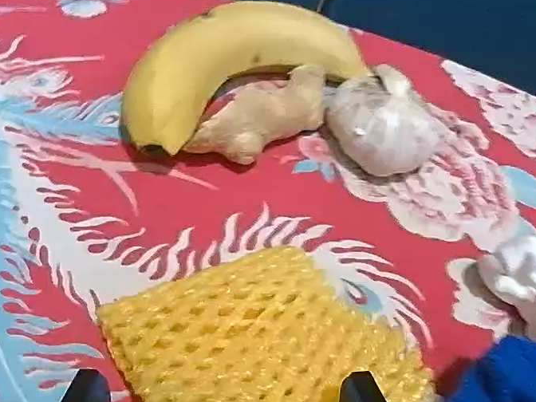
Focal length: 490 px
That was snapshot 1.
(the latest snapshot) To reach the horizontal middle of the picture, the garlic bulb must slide left.
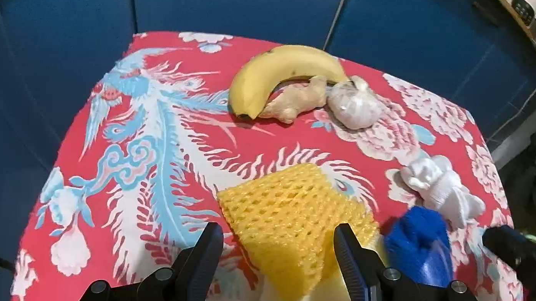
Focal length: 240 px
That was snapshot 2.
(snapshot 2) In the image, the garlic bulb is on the right.
